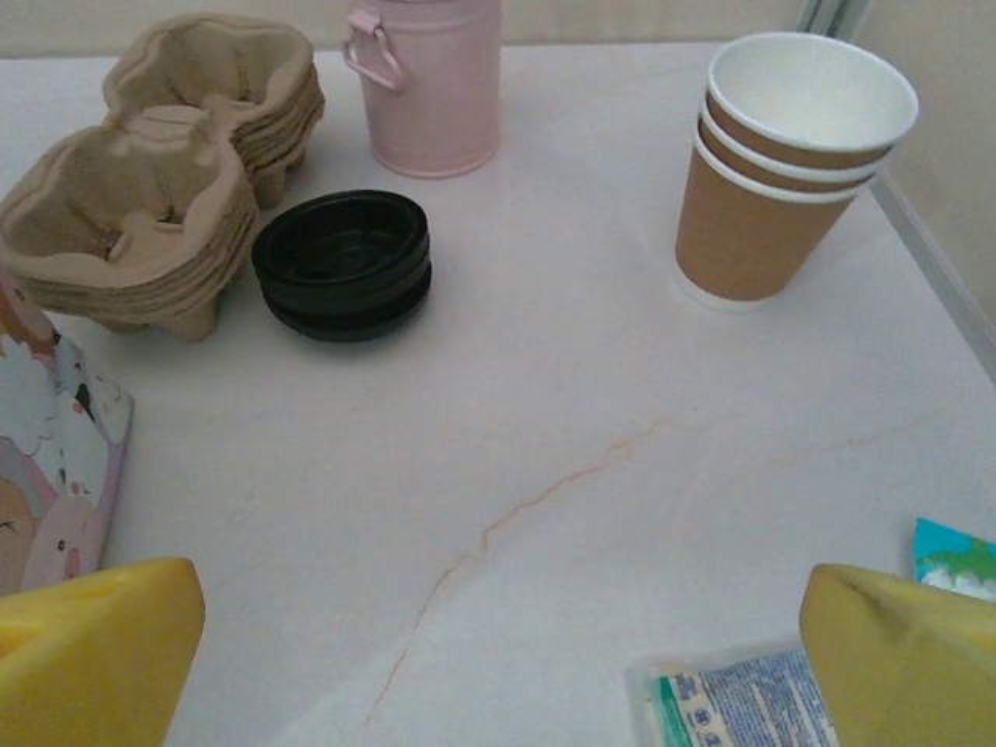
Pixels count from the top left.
<question>How far left or right of the fingertips is the paper cups at column 786, row 171? Tell me briefly.</question>
<answer>0.119 meters right, approximately.</answer>
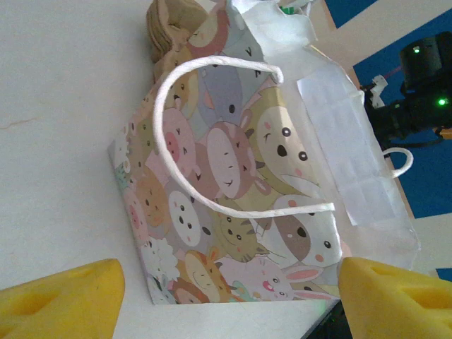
<question>How far left or right of the fingertips is the bag at column 234, row 176? Tell me briefly.</question>
<answer>0.003 meters right, approximately.</answer>
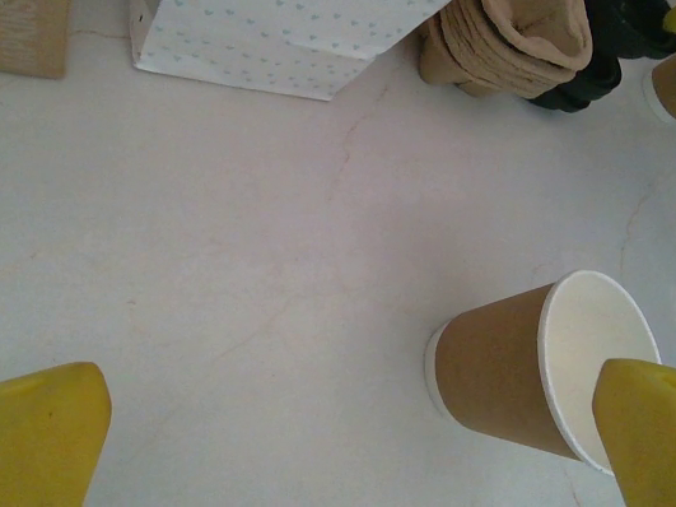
<question>How far left or right of the fingertips is the cup at column 507, row 373? Tell me briefly.</question>
<answer>0.072 meters right, approximately.</answer>
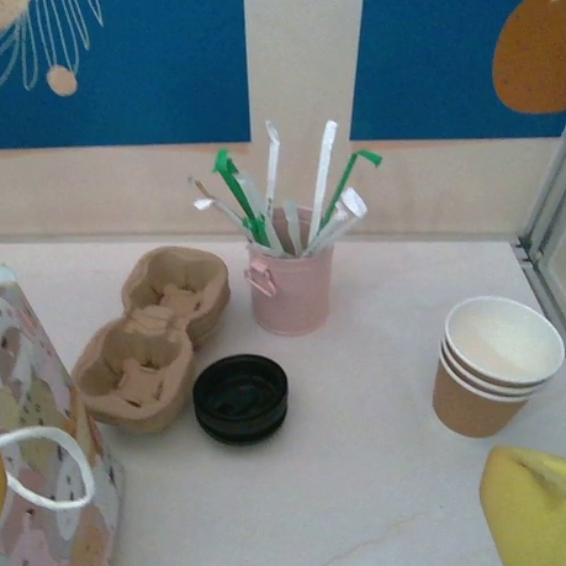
<question>How far left or right of the fingertips is the bag at column 19, row 393? Tell me briefly.</question>
<answer>0.119 meters left, approximately.</answer>
